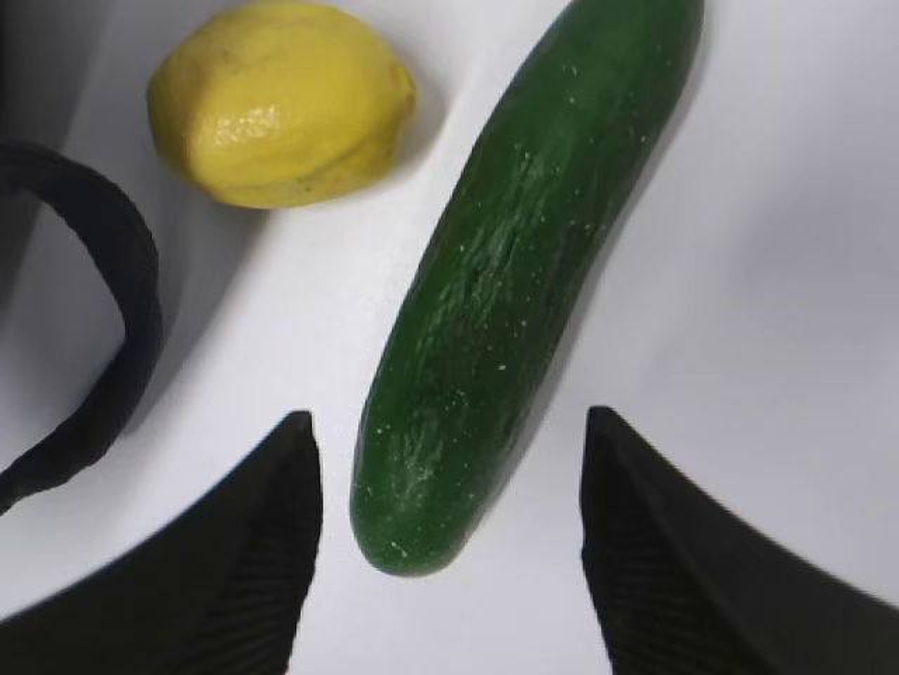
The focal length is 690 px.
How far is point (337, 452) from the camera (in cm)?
22.6
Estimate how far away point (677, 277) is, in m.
0.198
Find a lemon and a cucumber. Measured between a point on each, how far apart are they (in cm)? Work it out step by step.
Lemon: at (283, 106), depth ≈ 17.5 cm
Cucumber: at (554, 168), depth ≈ 16.5 cm
Offset across the image ≈ 6.9 cm
Depth offset = 17.5 - 16.5 = 1.0 cm
Straight-line distance = √(offset across the image² + depth offset²) = √(6.9² + 1.0²) = 7.0 cm
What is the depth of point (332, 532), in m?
0.230
